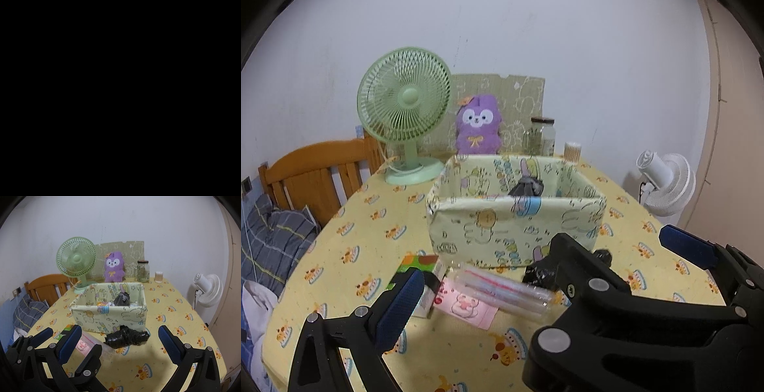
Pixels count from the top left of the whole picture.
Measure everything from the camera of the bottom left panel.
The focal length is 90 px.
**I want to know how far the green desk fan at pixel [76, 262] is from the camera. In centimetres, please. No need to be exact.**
~38 cm

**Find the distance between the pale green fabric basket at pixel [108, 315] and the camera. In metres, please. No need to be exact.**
~0.21 m

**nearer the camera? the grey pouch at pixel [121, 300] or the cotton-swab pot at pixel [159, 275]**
the grey pouch

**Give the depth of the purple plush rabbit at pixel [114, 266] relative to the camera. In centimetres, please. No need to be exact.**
~56 cm

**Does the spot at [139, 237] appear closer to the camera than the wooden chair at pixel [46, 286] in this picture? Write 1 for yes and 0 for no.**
1

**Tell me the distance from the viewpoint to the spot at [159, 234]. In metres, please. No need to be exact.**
~0.50 m

